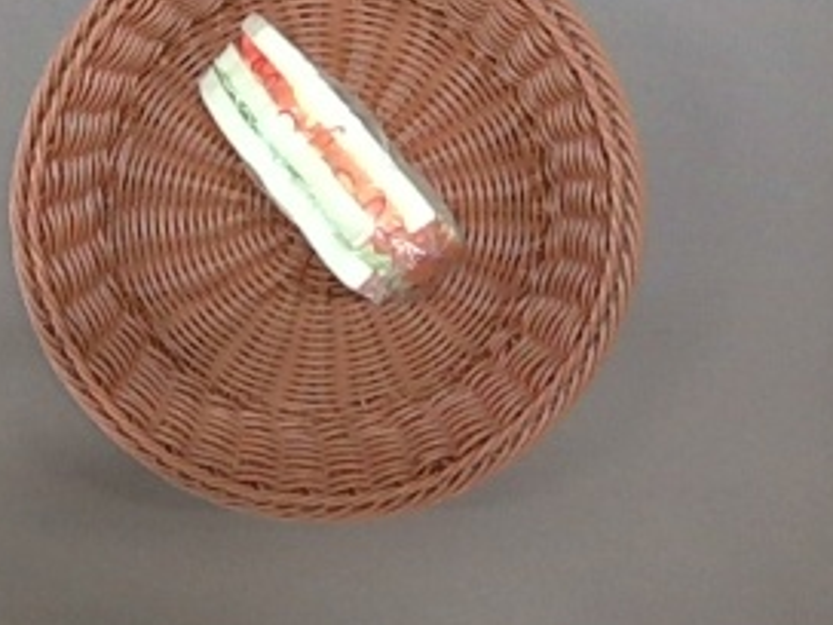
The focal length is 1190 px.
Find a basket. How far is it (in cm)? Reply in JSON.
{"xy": [124, 366], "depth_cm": 58.9}
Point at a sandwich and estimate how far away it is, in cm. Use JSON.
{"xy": [323, 160], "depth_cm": 50.4}
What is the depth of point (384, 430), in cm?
60.5
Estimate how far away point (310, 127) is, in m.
0.51
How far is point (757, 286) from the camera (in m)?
0.61
